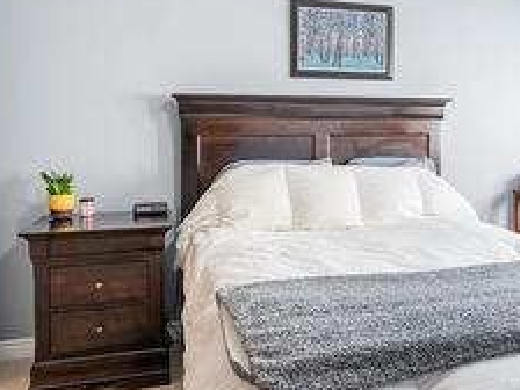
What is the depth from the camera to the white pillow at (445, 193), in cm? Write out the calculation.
Edge pixels: (420, 170), (475, 220)
Real size parallel to the image plane ≈ 41.8 cm
Apparent size = sqrt((475 - 420)^2 + (220 - 170)^2) = 74 px
Focal length ≈ 560 px
Distance = focal length * real size / apparent size = 560 * 41.8 / 74 = 316.3 cm
